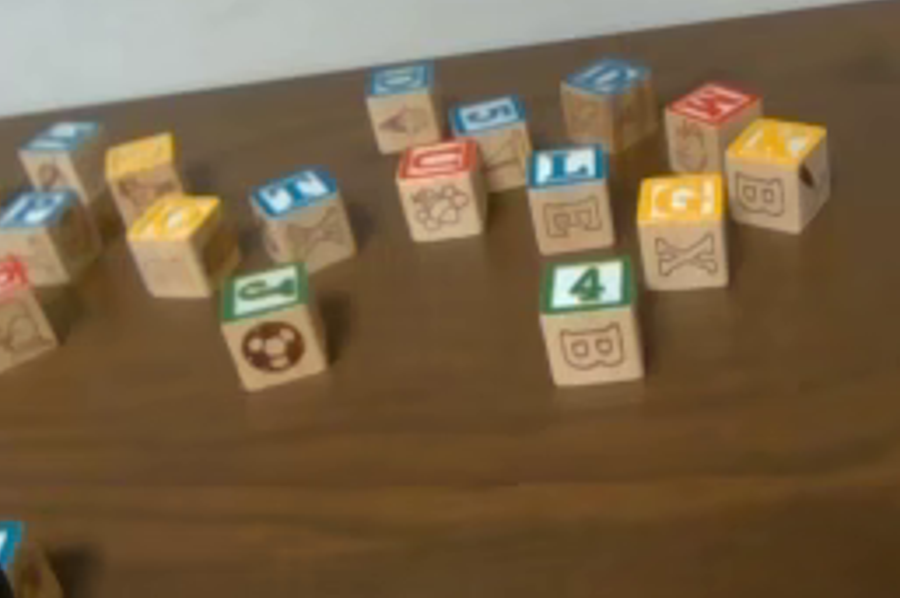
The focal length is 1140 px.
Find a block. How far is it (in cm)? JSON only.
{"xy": [593, 344], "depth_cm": 36.9}
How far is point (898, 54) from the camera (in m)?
0.550
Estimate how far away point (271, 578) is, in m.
0.327
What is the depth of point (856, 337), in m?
0.376
